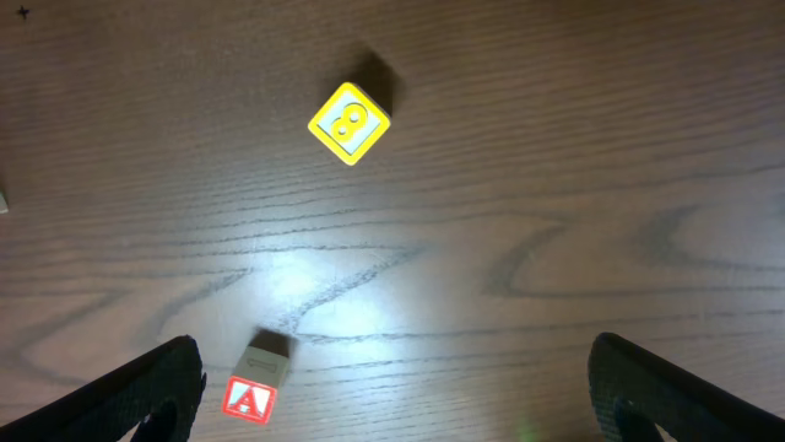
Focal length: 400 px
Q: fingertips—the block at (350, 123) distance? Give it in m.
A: 0.127 metres from the fingertips.
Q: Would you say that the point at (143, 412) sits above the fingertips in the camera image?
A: No.
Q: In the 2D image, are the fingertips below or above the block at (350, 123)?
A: In the 2D image, the fingertips are below the block at (350, 123).
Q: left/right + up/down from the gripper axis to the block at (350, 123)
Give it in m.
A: Go 0.019 metres to the left and 0.034 metres up.
